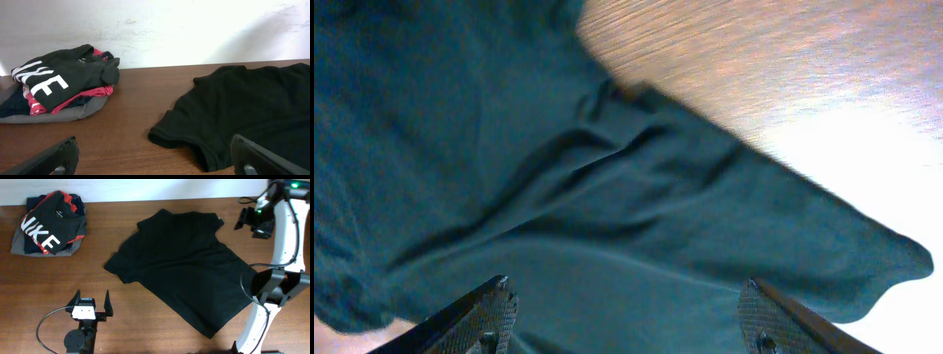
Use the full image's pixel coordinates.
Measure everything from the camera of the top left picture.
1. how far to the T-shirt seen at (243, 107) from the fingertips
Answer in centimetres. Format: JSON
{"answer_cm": 35.4}
